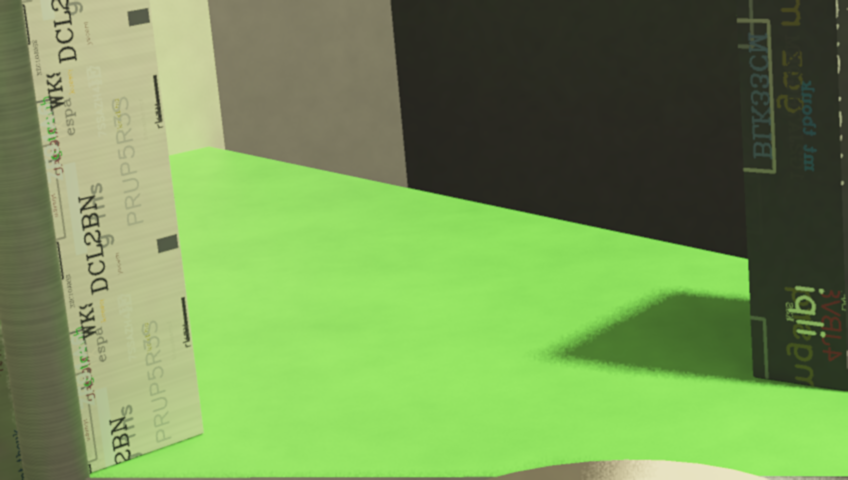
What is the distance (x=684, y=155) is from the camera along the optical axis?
1108mm

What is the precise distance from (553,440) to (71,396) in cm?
16.7

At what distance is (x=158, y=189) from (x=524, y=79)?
0.586 meters

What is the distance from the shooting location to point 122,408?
657mm

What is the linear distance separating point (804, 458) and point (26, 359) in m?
0.257

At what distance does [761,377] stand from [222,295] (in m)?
0.283

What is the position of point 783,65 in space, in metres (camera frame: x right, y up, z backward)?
(0.126, 0.061, -0.647)

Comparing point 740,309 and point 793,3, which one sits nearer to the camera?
point 793,3

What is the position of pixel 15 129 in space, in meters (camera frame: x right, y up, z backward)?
(-0.128, 0.035, -0.577)

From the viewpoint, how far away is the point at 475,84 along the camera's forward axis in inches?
49.34

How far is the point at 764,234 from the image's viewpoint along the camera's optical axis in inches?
26.36

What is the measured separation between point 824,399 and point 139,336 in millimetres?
246

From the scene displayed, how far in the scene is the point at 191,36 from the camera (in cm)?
119.1

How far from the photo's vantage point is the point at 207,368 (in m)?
0.758

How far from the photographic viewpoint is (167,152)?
654 millimetres

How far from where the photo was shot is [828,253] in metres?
0.655

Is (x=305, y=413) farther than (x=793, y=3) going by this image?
Yes

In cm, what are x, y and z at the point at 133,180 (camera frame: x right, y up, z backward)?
(-10.2, 2.1, -64.7)

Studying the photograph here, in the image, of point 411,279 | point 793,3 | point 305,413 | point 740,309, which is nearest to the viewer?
point 793,3

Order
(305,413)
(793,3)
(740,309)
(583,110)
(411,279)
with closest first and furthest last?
(793,3) → (305,413) → (740,309) → (411,279) → (583,110)

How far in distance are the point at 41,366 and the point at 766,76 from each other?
0.886 feet

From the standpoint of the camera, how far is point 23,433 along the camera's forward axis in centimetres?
60.4

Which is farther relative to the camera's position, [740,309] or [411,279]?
[411,279]
